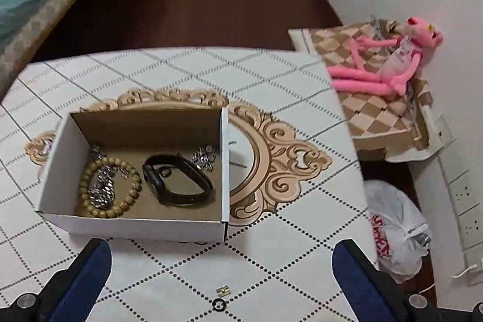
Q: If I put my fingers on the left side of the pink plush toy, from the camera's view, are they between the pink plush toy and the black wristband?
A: yes
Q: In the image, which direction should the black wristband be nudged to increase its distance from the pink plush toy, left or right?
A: left
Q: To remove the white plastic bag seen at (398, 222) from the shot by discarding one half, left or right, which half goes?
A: right
